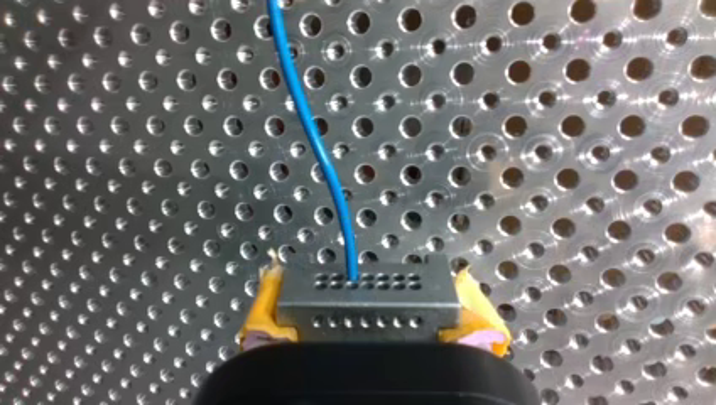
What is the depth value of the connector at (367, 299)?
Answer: 12 cm.
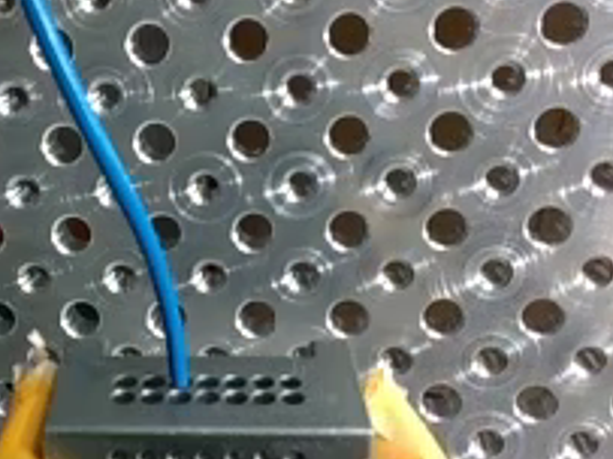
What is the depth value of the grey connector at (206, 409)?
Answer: 12 cm.
